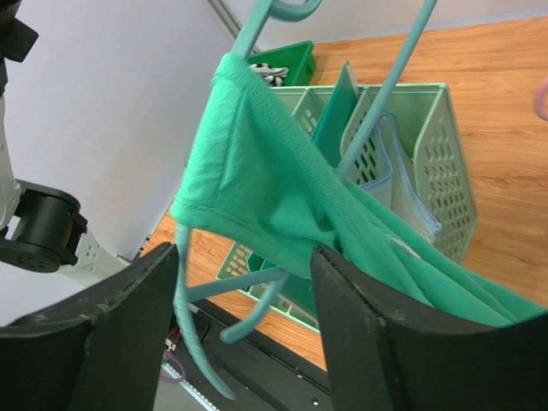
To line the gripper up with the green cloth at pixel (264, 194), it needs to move 8 mm right.
